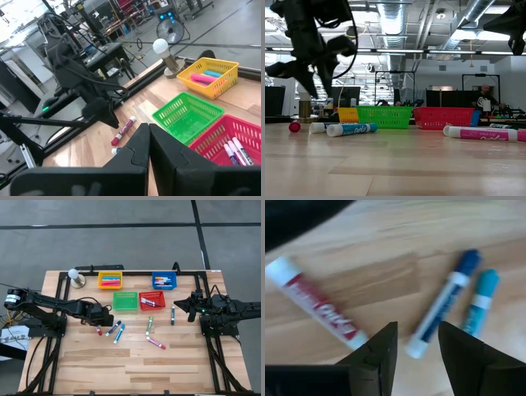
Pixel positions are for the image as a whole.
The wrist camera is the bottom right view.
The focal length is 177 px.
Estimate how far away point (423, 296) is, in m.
0.18
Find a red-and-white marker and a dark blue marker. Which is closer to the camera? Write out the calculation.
Red-and-white marker: pixel (315, 306), depth: about 13.6 cm
Dark blue marker: pixel (442, 303), depth: about 17.0 cm
Depths: 13.6 < 17.0
Closer to the camera: red-and-white marker
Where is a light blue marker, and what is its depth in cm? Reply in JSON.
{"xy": [478, 300], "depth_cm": 18.8}
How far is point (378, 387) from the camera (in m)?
0.06
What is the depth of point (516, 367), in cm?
4.5
